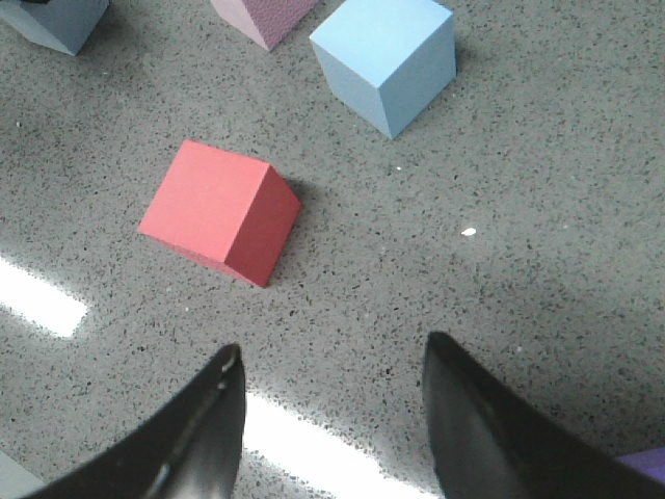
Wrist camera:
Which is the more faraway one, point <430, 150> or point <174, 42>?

Point <174, 42> is the farther one.

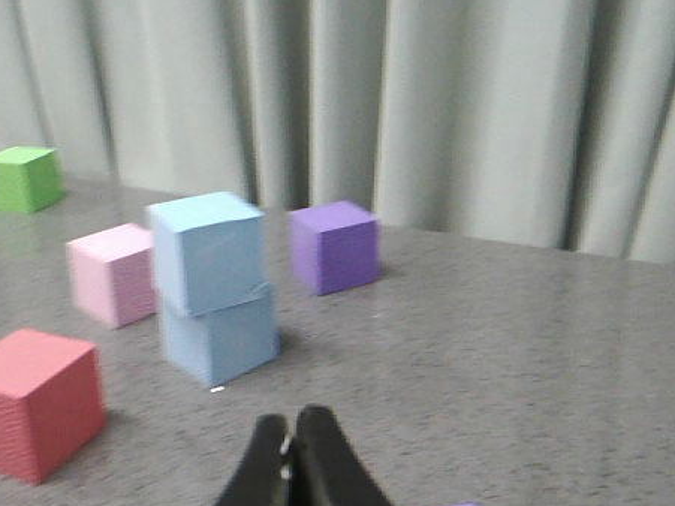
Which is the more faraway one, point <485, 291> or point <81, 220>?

Point <81, 220> is the farther one.

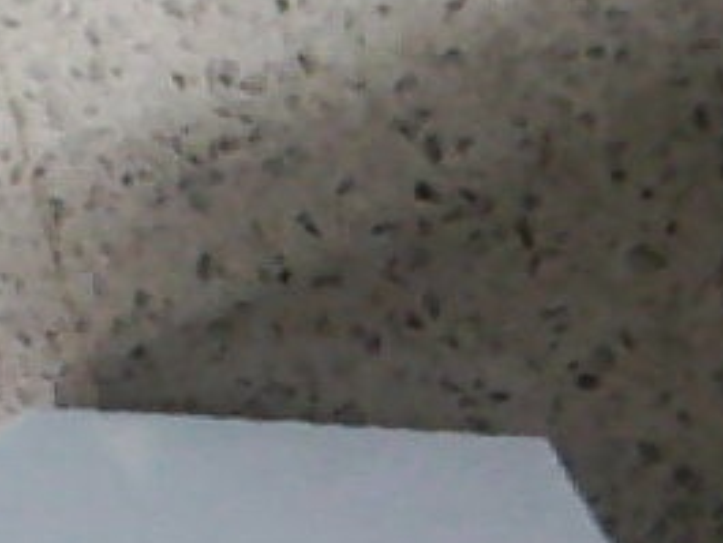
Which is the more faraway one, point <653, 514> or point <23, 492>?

Point <653, 514> is the farther one.

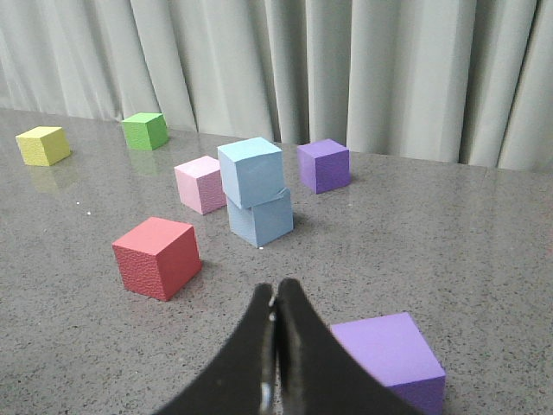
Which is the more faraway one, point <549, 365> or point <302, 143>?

Point <302, 143> is the farther one.

